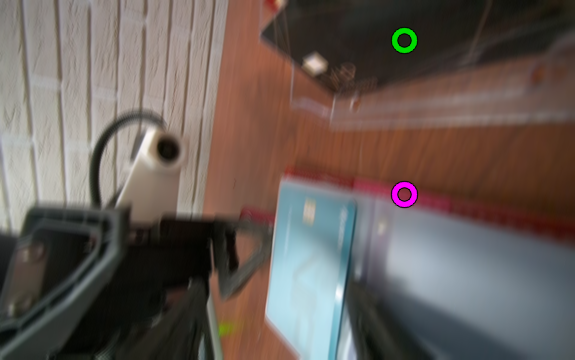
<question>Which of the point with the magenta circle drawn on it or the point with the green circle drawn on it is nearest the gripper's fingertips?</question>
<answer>The point with the magenta circle drawn on it</answer>
